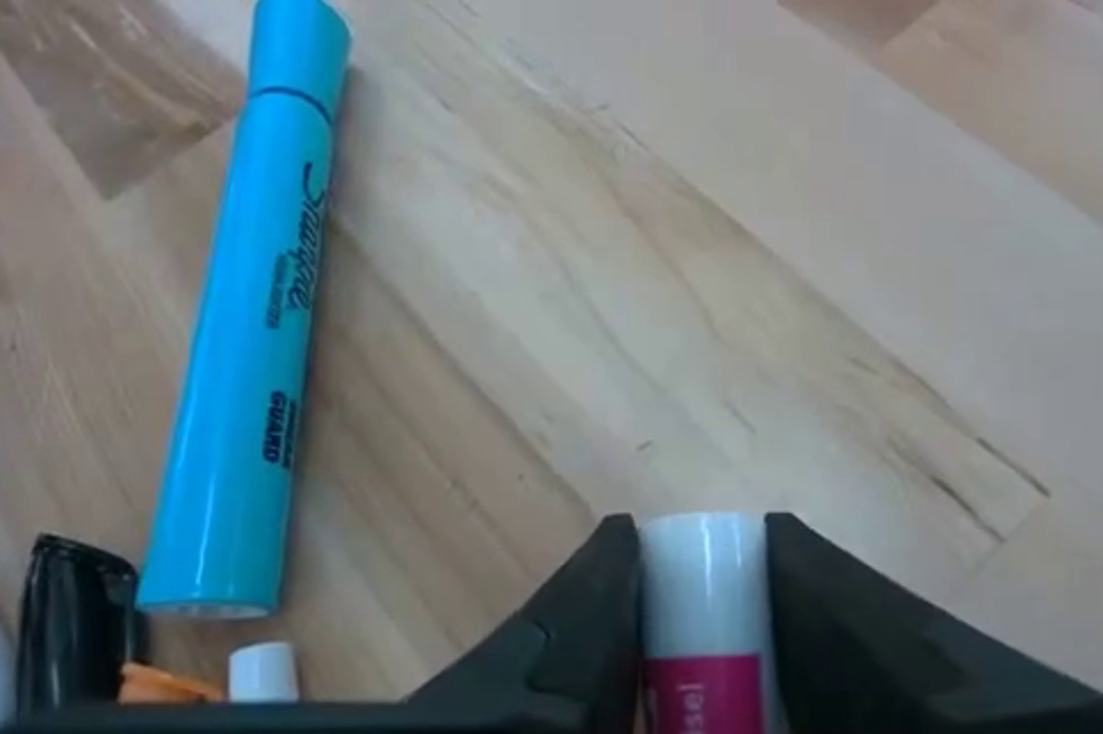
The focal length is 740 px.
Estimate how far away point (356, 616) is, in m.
0.107
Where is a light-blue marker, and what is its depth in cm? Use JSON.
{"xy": [251, 320], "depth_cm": 10.7}
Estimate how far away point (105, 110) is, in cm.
14.7
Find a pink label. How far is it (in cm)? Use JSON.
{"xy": [700, 662], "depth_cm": 8.8}
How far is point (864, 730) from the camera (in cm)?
6.9
